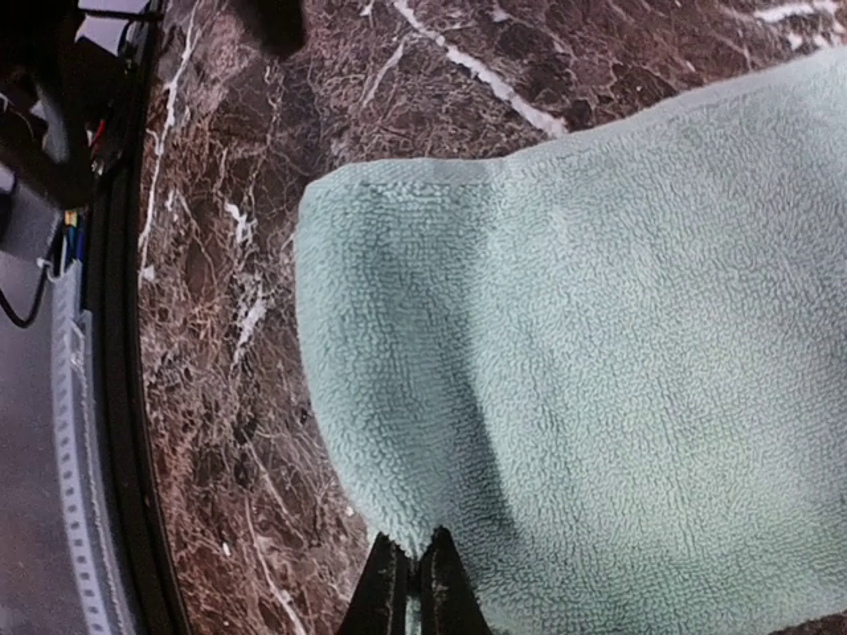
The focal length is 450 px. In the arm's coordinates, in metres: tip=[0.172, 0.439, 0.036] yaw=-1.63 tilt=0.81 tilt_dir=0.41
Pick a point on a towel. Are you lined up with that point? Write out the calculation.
Towel: pixel (575, 340)
Spot straight below the gripper: (436, 536)
Gap right in the picture: about 0.036 m
Gap up in the picture: about 0.047 m
Picture right, in the arm's axes = (cos(yaw), sin(yaw)) = (cos(-1.63), sin(-1.63)) = (-0.059, -0.998)
Picture up, in the arm's axes = (-sin(yaw), cos(yaw)) = (0.998, -0.059)
Move = gap right * picture right + gap up * picture up = 0.036 * (-0.059, -0.998) + 0.047 * (0.998, -0.059) = (0.045, -0.039) m
Target = tip + move = (0.172, 0.439) + (0.045, -0.039) = (0.217, 0.400) m
Distance to move = sqrt(0.045^2 + (-0.039)^2) = 0.060 m
Lined up (within 0.02 m)? 0.060 >= 0.02, so no
